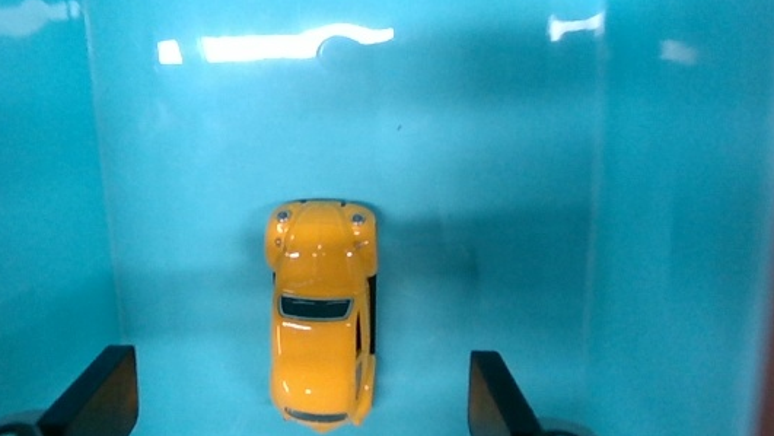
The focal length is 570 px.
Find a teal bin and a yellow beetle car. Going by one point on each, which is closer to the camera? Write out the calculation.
Teal bin: at (2, 180), depth: about 19.3 cm
Yellow beetle car: at (322, 324), depth: about 22.0 cm
Depths: 19.3 < 22.0
Closer: teal bin
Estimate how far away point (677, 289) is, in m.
0.195
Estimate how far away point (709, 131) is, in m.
0.175
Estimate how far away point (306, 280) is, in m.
0.224
